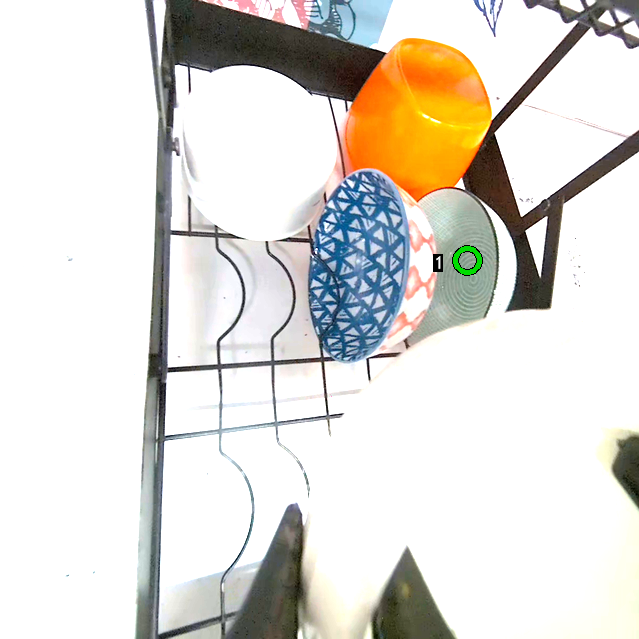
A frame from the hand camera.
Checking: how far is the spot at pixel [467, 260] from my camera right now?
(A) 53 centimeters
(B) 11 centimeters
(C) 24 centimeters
(C)

